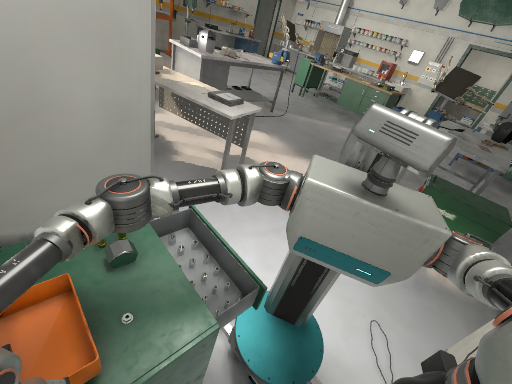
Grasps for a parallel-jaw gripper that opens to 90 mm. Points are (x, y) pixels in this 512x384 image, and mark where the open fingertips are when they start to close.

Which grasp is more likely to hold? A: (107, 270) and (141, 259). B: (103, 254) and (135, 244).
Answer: B

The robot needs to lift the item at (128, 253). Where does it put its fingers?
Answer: [[104, 257], [137, 248]]

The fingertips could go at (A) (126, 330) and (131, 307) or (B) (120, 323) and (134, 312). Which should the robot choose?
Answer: B

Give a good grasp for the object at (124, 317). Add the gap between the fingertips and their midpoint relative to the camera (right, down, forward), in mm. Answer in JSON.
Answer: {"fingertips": [[117, 325], [136, 310]], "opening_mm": 53, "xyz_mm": [-328, 321, 634]}

